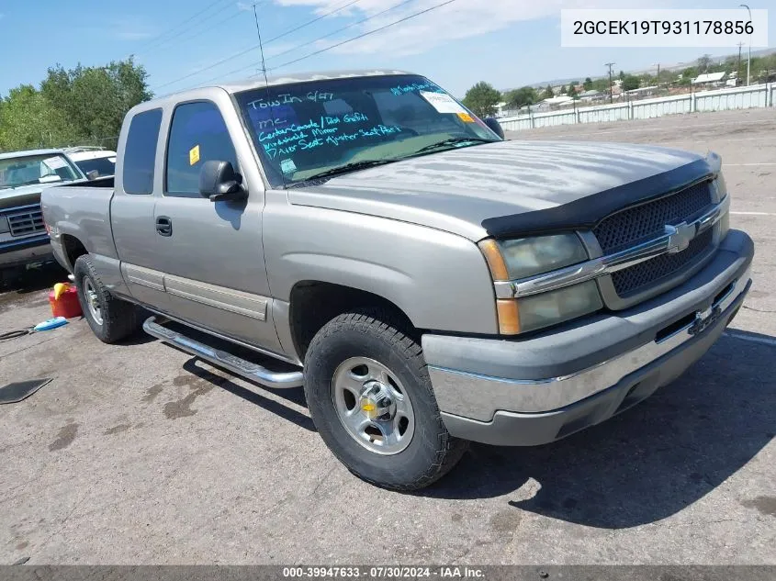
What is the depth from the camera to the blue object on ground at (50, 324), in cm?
710.2
